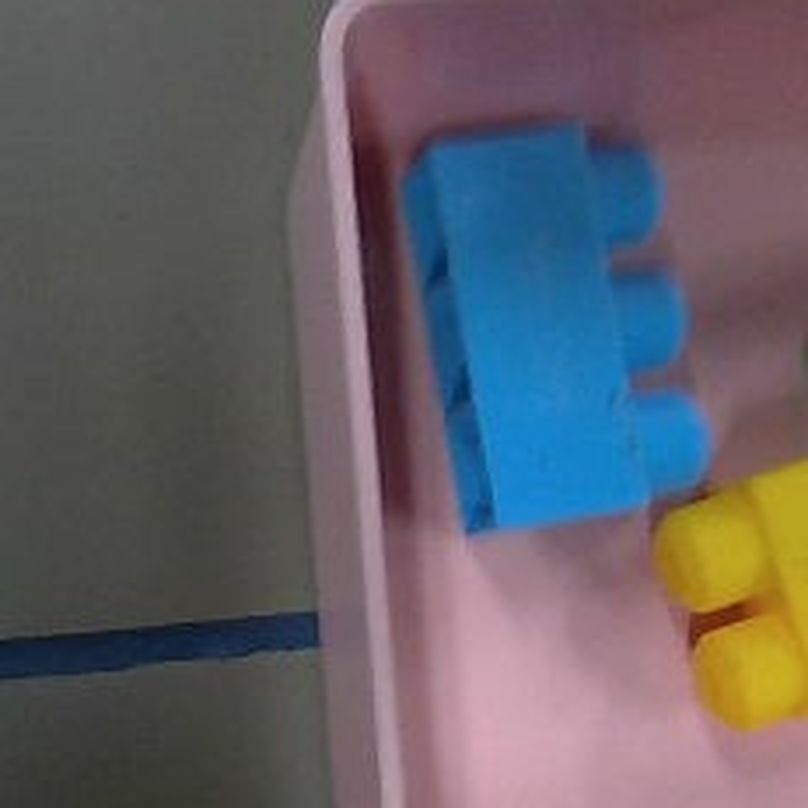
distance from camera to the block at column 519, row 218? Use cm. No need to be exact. Approx. 38 cm
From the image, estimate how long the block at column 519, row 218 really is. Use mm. Approx. 92 mm
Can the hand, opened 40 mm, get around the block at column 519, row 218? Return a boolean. False
